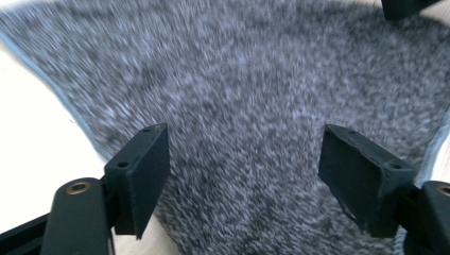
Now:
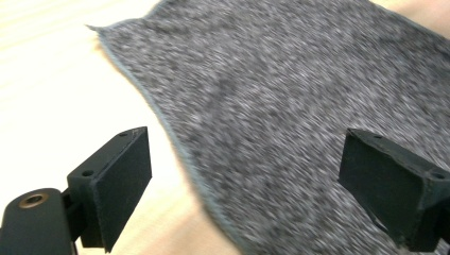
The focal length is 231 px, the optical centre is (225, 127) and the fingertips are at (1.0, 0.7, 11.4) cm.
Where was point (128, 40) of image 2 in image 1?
[36, 26]
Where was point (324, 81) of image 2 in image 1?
[264, 67]
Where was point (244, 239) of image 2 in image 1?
out of view
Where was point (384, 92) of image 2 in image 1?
[326, 76]
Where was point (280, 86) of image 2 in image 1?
[216, 74]
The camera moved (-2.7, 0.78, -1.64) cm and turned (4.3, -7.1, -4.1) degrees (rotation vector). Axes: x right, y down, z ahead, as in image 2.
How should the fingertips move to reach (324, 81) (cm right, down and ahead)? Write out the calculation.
Match in image 1: (264, 67)
Lens distortion: small
Corrected for the turn = (264, 67) rotated by (-4.3, 7.1, 4.1) degrees = (297, 88)
Disparity in x = 297 - 324 = -27 px
Pixels from centre = 297 - 225 = 72 px
Depth = (focal length * move right - pixels from centre * move ahead) / disparity = (231 * (-2.7) - 72 * (-1.64)) / (-27) = (-623.7 - (-118.08)) / (-27) = -505.62 / (-27) = 18.7 cm
Right of the camera = (x - centre x) * depth / focal length = (324 - 225) * 18.7 / 231 = 8.0 cm
Down from the camera = (y - centre y) * depth / focal length = (81 - 127) * 18.7 / 231 = -3.7 cm
Offset = (right, down, depth) - fingertips = (8.0, -3.7, 18.7) - (1.0, 0.7, 11.4) = (7.0, -4.4, 7.3) cm
Between the fingers? no
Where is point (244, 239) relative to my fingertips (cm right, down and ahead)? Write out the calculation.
Match in image 1: out of view, so can't triangulate
Depth by eye ≈ 12.1 cm
Right of the camera = (x - centre x) * depth / focal length = (244 - 225) * 12.1 / 231 = 1.0 cm
Down from the camera = (y - centre y) * depth / focal length = (239 - 127) * 12.1 / 231 = 5.9 cm
Offset = (right, down, depth) - fingertips = (1.0, 5.9, 12.1) - (1.0, 0.7, 11.4) = (0.0, 5.2, 0.7) cm
Between the fingers? no
